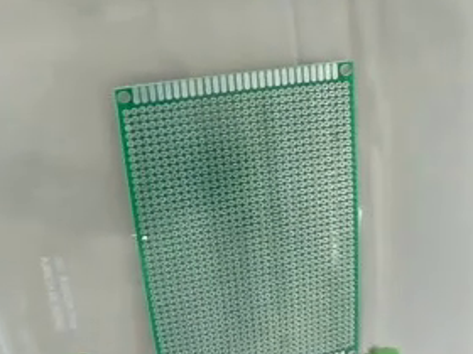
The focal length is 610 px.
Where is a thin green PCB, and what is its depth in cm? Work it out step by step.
Pixel: (239, 159)
Opposite edges: (138, 244), (357, 214)
Size in the image = √((357 − 138)² + (244 − 214)²) = 221 px
True size ≈ 7.8 cm
Distance = focal length × true size / size in the image = 610 × 7.8 / 221 = 21.5 cm
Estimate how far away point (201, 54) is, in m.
0.186
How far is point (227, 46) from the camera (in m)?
0.187
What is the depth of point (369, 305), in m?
0.232
